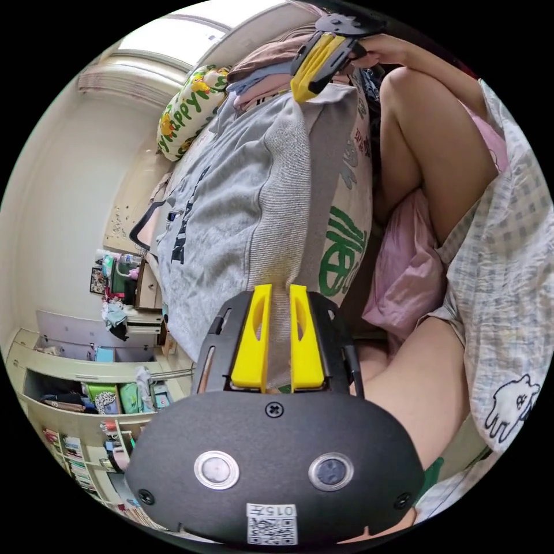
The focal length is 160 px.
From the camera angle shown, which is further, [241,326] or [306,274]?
[306,274]

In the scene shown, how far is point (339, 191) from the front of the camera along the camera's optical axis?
0.23 meters

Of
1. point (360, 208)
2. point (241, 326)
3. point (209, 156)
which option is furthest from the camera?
point (209, 156)

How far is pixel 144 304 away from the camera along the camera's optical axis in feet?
4.91

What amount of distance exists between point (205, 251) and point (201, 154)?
528 millimetres

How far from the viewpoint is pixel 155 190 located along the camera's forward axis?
1325 mm

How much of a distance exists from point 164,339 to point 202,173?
227.6 cm

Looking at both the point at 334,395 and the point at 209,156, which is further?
the point at 209,156

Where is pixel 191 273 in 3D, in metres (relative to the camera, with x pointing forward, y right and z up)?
(0.300, -0.179, 0.017)

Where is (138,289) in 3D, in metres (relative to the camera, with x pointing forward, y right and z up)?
(1.448, -1.643, -0.097)

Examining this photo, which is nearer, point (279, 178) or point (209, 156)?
point (279, 178)

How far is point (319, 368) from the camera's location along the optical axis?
0.215 feet

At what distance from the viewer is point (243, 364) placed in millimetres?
67

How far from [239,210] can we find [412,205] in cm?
40.8

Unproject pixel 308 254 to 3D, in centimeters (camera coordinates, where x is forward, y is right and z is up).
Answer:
(19.3, 3.4, 3.3)

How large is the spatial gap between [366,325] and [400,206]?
35.9 centimetres

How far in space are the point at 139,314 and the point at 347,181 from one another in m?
2.38

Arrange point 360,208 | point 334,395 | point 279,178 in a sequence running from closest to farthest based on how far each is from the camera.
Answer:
point 334,395
point 279,178
point 360,208

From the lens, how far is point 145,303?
1505 millimetres

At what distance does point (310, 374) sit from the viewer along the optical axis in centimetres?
6.3

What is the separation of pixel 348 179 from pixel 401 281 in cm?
25.0

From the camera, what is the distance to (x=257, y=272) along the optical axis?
7.19 inches

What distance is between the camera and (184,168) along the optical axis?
87.4cm
